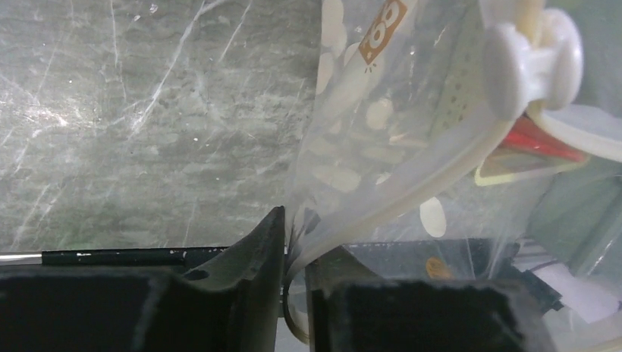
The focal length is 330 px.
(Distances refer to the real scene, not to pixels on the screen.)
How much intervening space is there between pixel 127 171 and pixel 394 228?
0.33m

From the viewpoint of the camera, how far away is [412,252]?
0.48m

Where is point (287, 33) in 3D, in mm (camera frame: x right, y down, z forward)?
(-19, -118, 269)

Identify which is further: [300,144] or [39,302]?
[300,144]

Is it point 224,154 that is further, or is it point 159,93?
point 224,154

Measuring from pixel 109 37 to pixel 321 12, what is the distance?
0.16m

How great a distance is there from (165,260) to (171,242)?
0.85 inches

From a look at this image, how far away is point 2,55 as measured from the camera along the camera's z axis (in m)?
0.20

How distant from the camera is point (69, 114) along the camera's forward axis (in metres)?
0.23

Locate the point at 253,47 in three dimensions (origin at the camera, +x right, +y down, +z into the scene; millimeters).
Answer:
(-46, -104, 264)

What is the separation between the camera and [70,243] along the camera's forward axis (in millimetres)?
279

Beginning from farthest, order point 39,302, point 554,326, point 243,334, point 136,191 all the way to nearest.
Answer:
point 554,326 → point 136,191 → point 243,334 → point 39,302

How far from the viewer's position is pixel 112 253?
298 millimetres

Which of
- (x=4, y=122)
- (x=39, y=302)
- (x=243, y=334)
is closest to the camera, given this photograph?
(x=39, y=302)

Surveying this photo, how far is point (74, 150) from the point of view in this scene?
0.25 m

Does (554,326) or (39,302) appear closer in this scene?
(39,302)

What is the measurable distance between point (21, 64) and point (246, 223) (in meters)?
0.22

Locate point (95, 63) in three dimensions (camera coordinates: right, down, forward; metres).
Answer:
(-0.151, -0.079, 0.225)

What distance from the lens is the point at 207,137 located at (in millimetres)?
284

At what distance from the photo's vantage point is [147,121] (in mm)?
258

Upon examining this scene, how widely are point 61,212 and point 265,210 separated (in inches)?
6.99

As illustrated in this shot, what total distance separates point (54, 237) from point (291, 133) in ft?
0.73

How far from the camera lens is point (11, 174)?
23.6 cm
